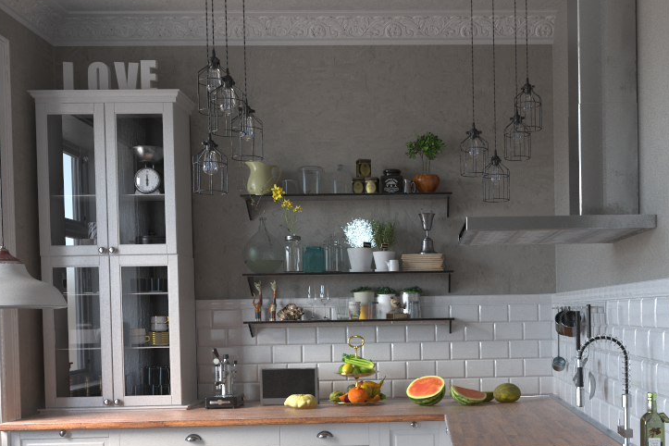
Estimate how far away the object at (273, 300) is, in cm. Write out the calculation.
Edge pixels: (272, 281), (273, 321)
Real size ~ 25.4 cm
Apparent size = sqrt((273 - 272)**2 + (321 - 281)**2) = 40 px
Focal length ~ 820 px
Distance = focal length * real size / apparent size = 820 * 25.4 / 40 = 520.7 cm
